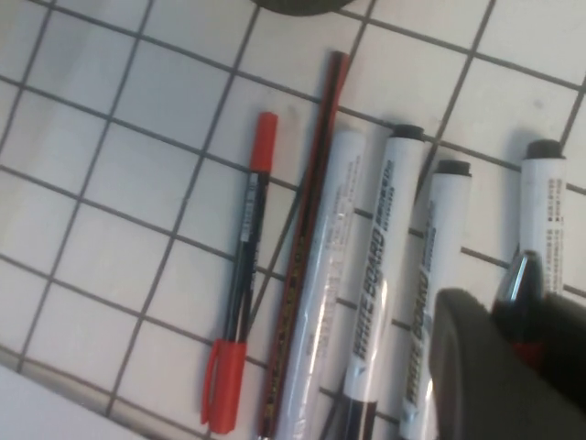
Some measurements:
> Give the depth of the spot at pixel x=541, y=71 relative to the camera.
About 24.0 cm.
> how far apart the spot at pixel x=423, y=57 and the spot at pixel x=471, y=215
About 7.2 cm.
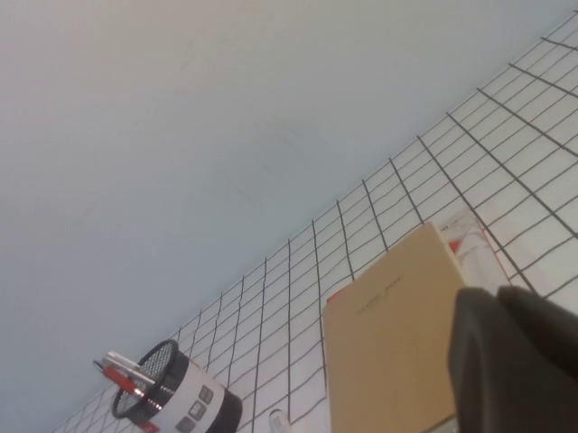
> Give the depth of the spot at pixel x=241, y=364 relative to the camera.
About 65.4 cm.
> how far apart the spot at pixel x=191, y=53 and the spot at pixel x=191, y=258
About 30.8 cm.
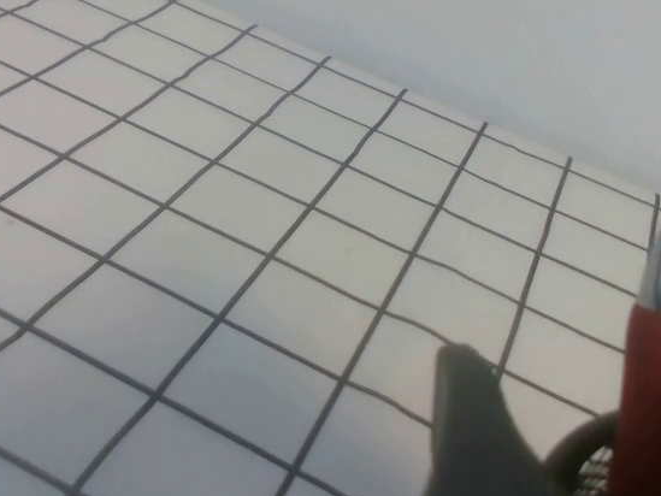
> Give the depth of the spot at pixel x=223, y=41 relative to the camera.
About 39.2 cm.
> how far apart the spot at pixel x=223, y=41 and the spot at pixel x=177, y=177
About 12.6 cm.
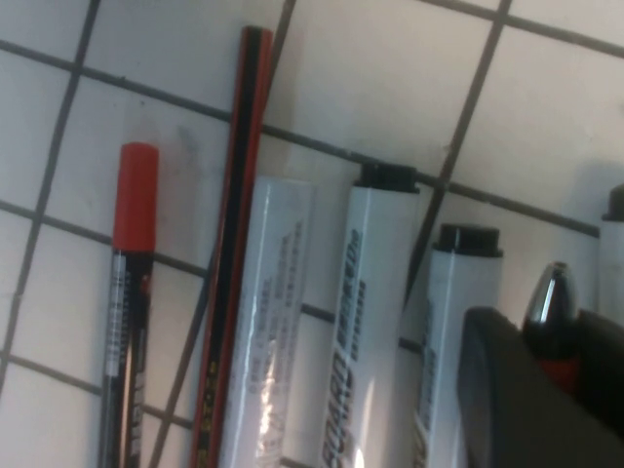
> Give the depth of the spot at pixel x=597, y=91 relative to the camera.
About 14.1 cm.
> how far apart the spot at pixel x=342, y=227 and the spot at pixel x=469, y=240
About 3.2 cm.
